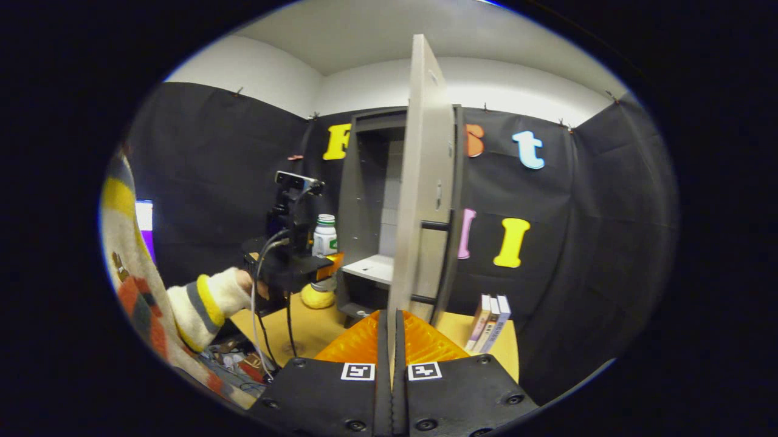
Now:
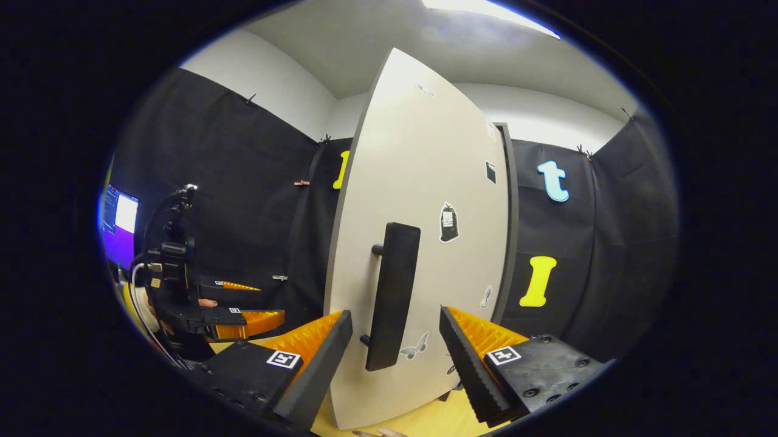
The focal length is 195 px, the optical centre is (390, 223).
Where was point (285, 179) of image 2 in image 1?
[280, 157]
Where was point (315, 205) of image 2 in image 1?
[309, 175]
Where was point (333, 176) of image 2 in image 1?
[322, 149]
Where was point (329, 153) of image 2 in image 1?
[317, 128]
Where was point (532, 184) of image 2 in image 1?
[505, 151]
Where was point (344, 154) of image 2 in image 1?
[333, 129]
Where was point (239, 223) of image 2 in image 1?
[244, 202]
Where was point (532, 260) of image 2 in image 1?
[505, 221]
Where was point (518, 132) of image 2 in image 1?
[496, 103]
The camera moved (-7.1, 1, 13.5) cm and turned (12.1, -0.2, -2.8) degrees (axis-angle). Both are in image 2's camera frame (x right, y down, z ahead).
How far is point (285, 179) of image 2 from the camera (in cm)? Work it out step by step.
Same point in image 1: (280, 157)
Lens distortion: too large to triangulate
Depth: about 103.8 cm
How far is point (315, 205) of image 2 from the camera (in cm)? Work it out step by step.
Same point in image 1: (309, 175)
Lens distortion: too large to triangulate
Depth: about 108.6 cm
